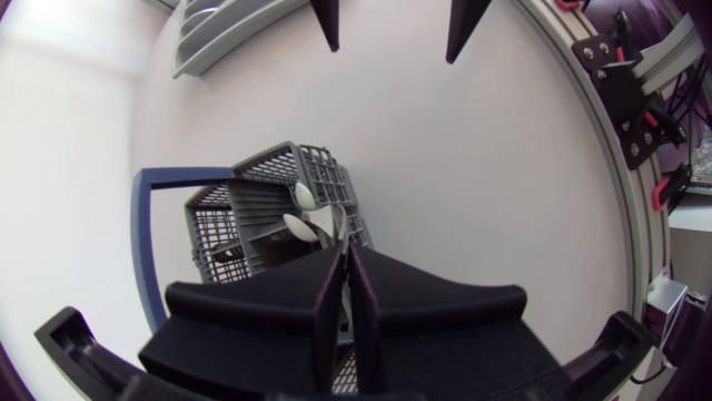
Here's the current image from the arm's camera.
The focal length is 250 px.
Prompt: Compared with the point at [506, 84], is the point at [330, 72] closer to the camera?
Response: no

Prompt: Compared with the point at [155, 72], is the point at [280, 58] closer to the camera?
Response: yes

Prompt: Compared with the point at [517, 197], is the point at [199, 332] closer to the camera?
Response: yes

Prompt: The point at [256, 224] is how far from the camera in centimetres? No need to be exact.
Response: 21 cm

